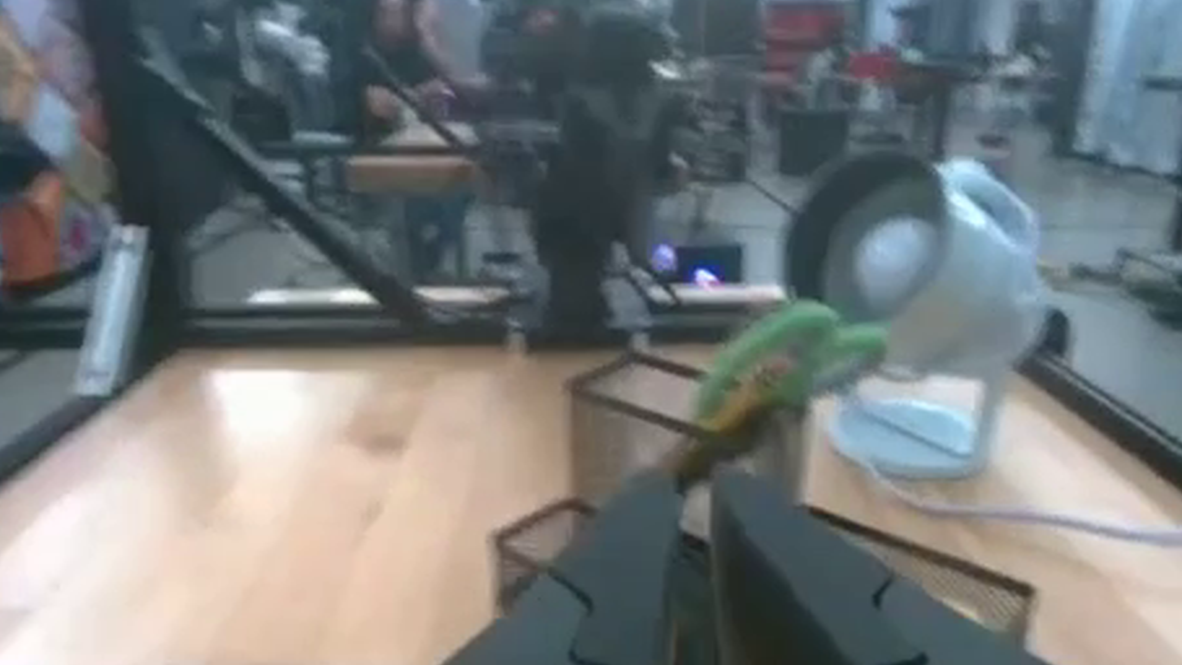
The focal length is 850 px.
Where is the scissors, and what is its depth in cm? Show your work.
Location: (804, 354)
Opposite edges: (738, 333), (784, 408)
Span in the image = sqrt((784 - 738)^2 + (408 - 333)^2) = 88 px
Actual span: about 3.5 cm
Depth = focal length * actual span / span in the image = 850 * 3.5 / 88 = 33.8 cm
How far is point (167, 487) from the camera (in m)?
0.508
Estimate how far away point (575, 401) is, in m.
0.413
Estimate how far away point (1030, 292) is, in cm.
48.4
